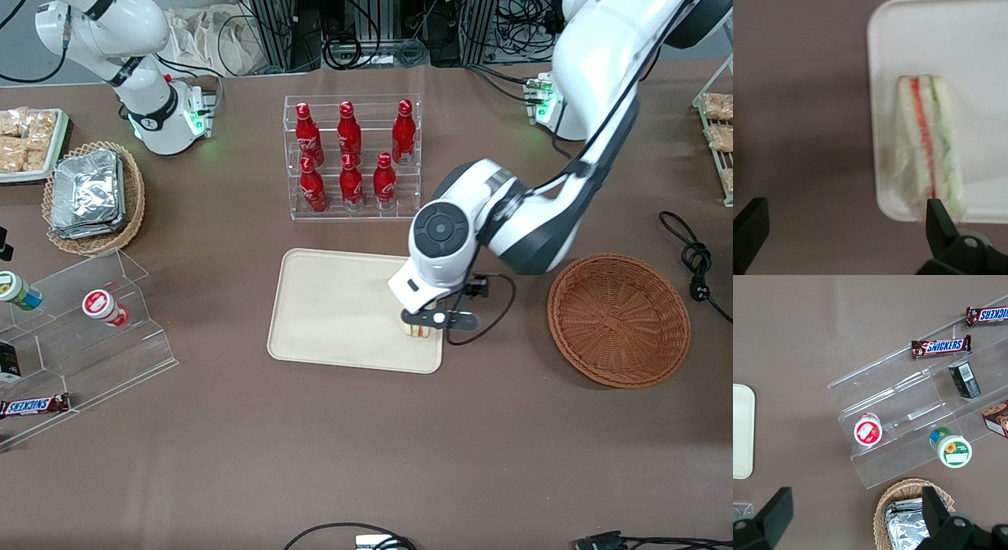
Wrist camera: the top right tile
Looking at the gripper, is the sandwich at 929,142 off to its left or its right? Right.
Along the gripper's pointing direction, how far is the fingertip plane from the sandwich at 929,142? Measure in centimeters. 10.0 centimeters.
